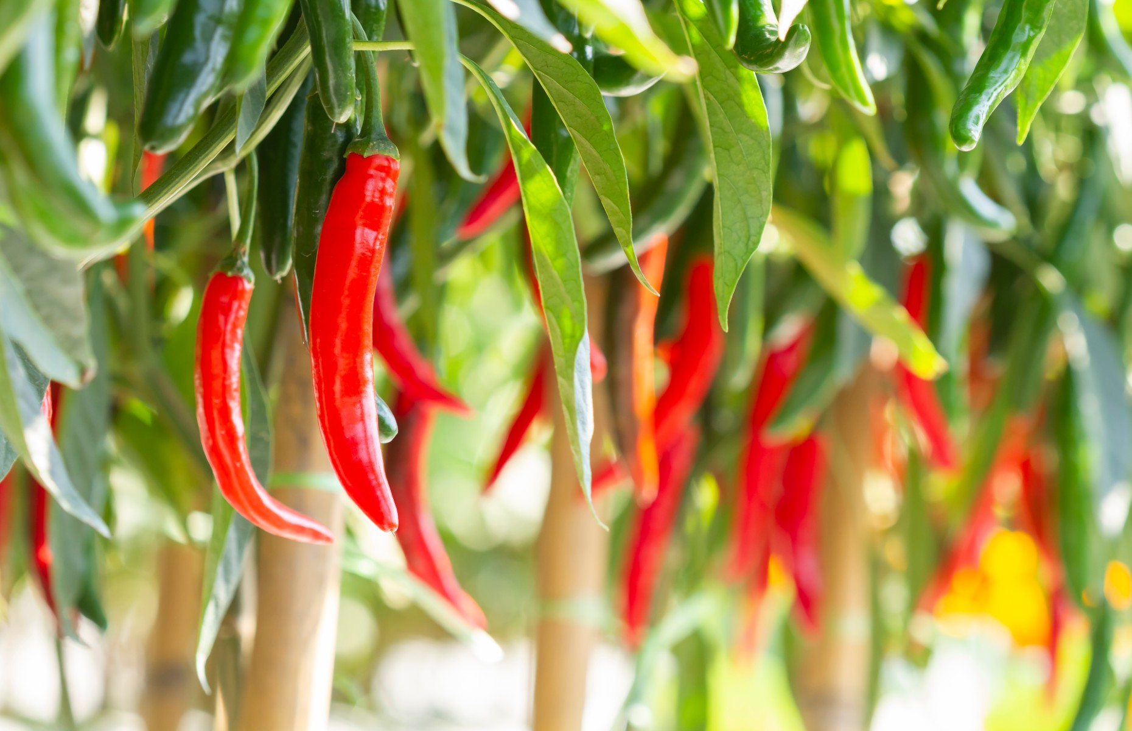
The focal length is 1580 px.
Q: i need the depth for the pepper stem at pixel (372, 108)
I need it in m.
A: I'd estimate 0.461 m.
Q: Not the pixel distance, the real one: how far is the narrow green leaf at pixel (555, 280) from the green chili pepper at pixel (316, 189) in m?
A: approx 0.076 m
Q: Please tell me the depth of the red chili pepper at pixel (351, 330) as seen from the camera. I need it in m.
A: I'd estimate 0.447 m.
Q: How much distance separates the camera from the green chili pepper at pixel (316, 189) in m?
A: The green chili pepper at pixel (316, 189) sits about 0.470 m away.
